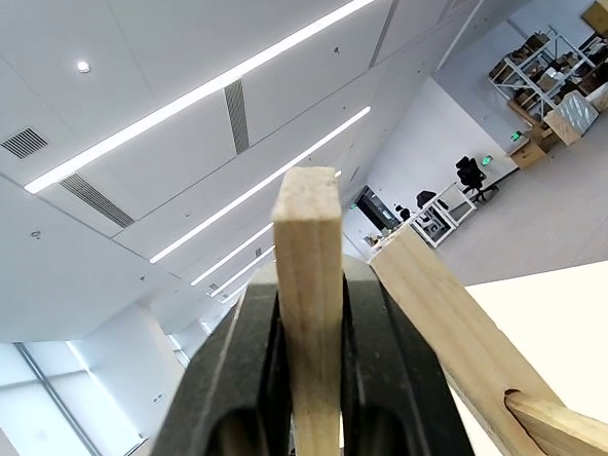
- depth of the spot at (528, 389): 13 cm
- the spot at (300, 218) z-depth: 6 cm
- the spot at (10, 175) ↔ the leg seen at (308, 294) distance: 238 cm
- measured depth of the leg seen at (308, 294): 6 cm
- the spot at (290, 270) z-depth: 6 cm
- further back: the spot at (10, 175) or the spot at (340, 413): the spot at (10, 175)
